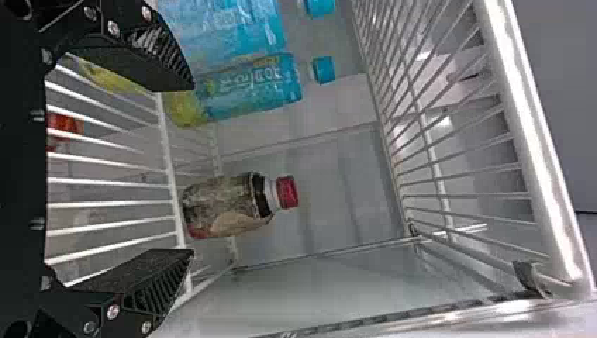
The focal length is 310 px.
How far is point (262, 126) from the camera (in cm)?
51.5
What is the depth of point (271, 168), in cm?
52.3
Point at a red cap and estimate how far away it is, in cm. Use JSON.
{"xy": [285, 182], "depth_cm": 34.0}
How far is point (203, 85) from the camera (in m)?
0.358
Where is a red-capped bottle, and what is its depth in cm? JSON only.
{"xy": [231, 204], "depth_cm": 33.2}
